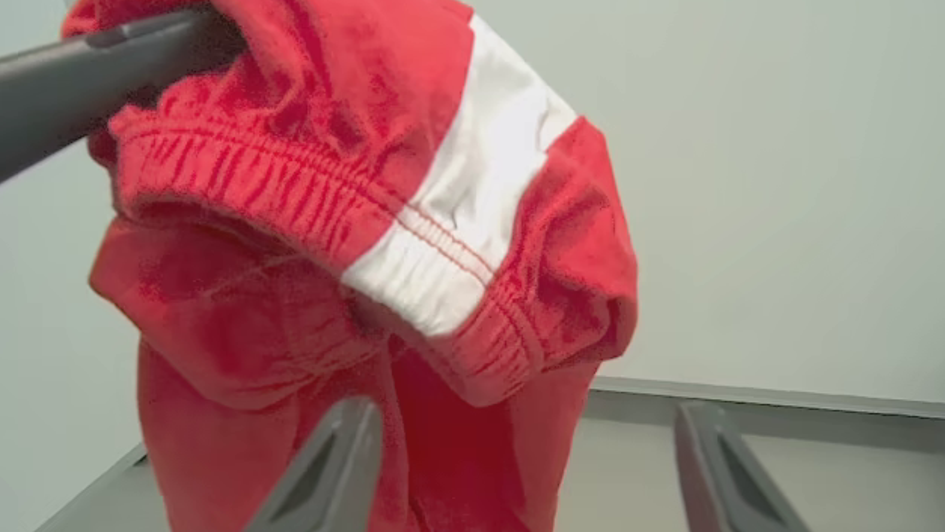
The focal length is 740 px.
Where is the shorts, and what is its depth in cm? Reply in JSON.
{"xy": [291, 137], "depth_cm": 14.3}
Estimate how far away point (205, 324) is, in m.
0.163
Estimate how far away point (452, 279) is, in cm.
14.7
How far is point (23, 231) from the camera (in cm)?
73.5
